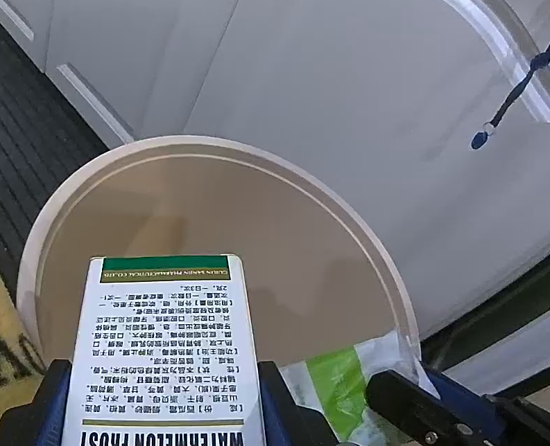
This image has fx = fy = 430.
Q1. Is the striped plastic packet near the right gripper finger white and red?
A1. No, the packet is white and green.

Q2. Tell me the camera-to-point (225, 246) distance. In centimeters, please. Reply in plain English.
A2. Close to 39.6cm.

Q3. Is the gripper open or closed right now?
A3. It's partly open, with its fingers on either side of a box.

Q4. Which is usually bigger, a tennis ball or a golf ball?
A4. A tennis ball

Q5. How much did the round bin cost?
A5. I can't tell the bin's price from a photo.

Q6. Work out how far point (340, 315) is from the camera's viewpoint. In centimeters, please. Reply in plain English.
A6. I'd say 35.9cm.

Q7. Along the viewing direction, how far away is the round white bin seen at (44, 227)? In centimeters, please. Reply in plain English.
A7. Around 20.7cm.

